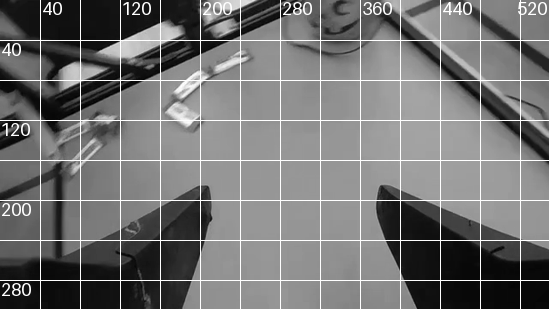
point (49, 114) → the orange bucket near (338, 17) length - 63 centimetres
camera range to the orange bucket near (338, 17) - 51 centimetres
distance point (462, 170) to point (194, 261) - 44 centimetres
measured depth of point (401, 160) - 43 centimetres
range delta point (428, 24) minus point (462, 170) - 128 centimetres
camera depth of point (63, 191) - 53 centimetres
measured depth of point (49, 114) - 59 centimetres
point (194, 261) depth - 9 centimetres
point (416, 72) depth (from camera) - 50 centimetres
